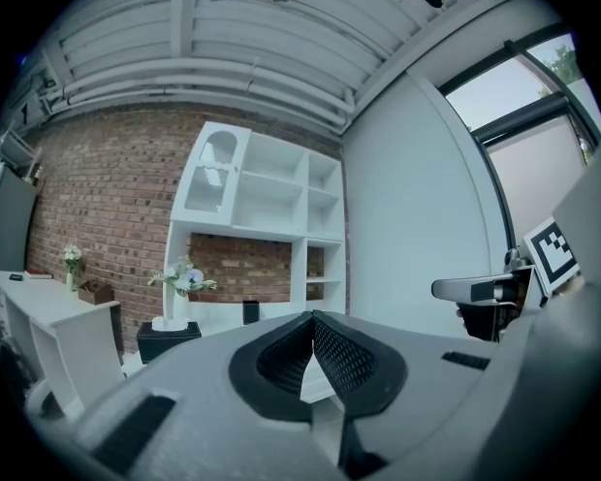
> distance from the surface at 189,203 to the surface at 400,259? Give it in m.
1.286 meters.
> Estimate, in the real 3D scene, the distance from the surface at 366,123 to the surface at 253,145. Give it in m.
1.196 meters.
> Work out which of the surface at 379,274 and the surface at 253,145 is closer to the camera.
The surface at 253,145.
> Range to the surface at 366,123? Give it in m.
1.190 meters.
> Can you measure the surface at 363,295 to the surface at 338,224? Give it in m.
0.652 meters.
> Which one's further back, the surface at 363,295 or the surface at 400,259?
The surface at 363,295.
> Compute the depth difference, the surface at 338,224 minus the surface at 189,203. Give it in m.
0.372 meters.
